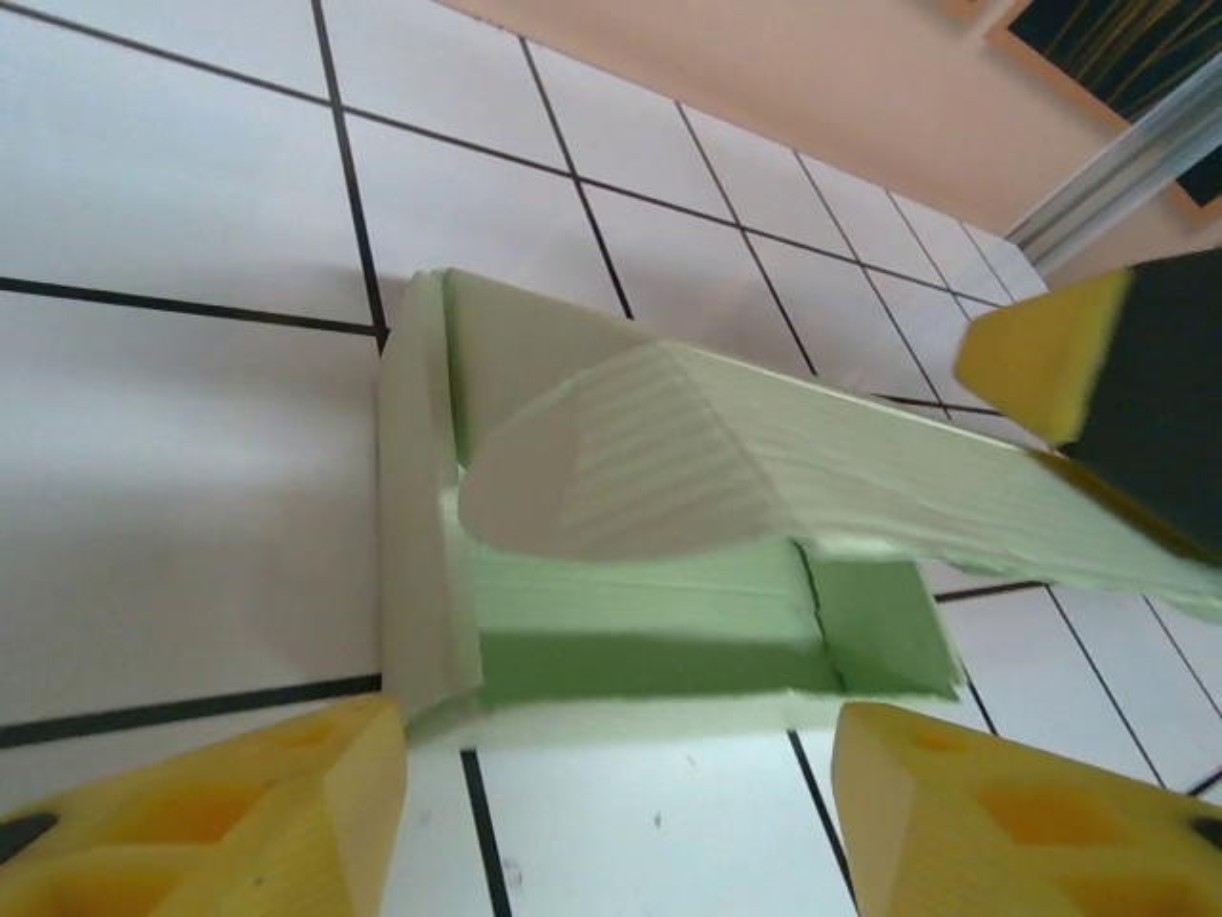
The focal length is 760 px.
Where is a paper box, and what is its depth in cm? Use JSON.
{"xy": [715, 577], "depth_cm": 23.6}
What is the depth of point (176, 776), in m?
0.071
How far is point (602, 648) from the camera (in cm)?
20.0
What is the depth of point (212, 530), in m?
0.162
